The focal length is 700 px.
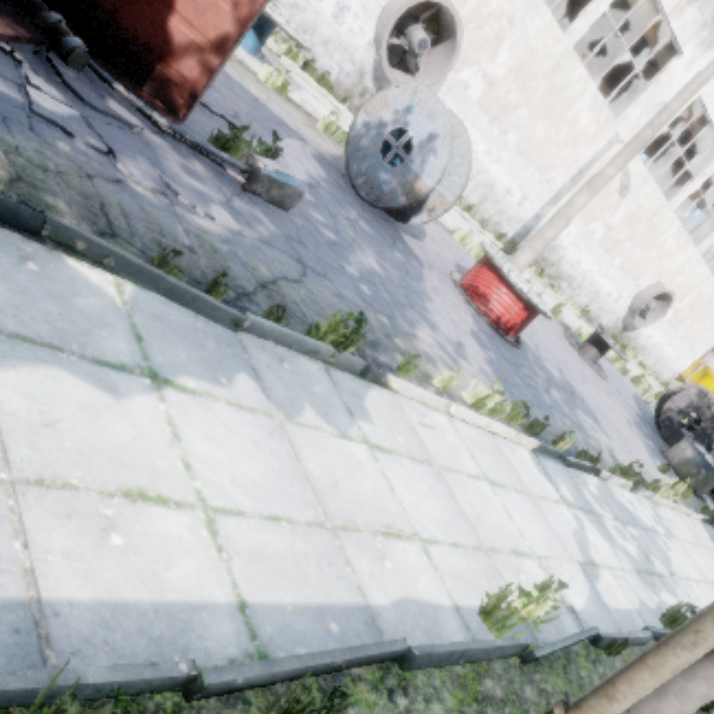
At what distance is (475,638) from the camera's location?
4767mm

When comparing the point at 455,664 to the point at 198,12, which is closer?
the point at 455,664

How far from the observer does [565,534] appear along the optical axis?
7.86 meters

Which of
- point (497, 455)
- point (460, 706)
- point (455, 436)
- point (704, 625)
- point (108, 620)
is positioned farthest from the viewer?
point (497, 455)

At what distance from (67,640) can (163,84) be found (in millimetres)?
6737

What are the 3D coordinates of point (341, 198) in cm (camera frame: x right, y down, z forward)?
(-15, -241, 1210)

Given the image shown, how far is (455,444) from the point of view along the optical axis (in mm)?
7470

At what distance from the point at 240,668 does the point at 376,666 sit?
111 centimetres

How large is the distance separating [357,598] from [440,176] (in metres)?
9.40

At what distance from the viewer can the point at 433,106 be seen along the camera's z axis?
1259 cm

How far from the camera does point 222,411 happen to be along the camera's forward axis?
189 inches

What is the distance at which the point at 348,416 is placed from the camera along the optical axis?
20.0 ft

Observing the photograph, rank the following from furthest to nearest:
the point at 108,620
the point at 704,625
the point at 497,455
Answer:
the point at 497,455 > the point at 108,620 > the point at 704,625

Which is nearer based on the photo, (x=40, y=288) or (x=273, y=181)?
(x=40, y=288)

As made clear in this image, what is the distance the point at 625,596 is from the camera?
25.4 feet

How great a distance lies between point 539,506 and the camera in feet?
26.0

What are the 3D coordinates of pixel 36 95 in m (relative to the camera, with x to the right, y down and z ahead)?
(-2.44, -1.95, 6.45)

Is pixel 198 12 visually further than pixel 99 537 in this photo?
Yes

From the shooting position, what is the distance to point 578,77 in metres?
22.1

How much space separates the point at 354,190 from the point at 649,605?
8661 mm

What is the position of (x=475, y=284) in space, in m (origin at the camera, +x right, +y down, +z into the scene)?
(2.35, -1.32, 13.90)

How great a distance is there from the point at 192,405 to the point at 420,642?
2091 mm

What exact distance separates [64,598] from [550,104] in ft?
73.3
